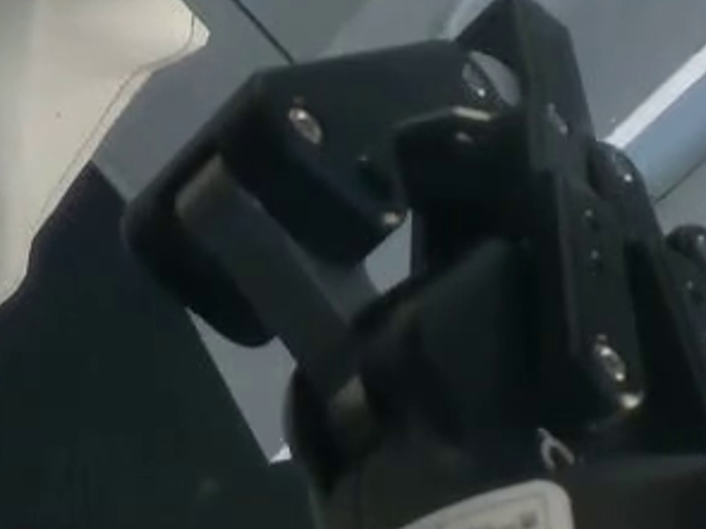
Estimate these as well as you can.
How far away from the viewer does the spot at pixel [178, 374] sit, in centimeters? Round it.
Its depth is about 134 cm.

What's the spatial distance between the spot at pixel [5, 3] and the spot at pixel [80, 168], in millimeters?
Best guess: 320 mm.

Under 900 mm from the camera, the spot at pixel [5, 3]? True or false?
true

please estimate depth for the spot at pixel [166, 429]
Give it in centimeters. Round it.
The spot at pixel [166, 429] sits about 131 cm away.

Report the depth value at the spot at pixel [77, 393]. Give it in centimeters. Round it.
128 cm, roughly.

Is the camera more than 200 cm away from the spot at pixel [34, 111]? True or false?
false

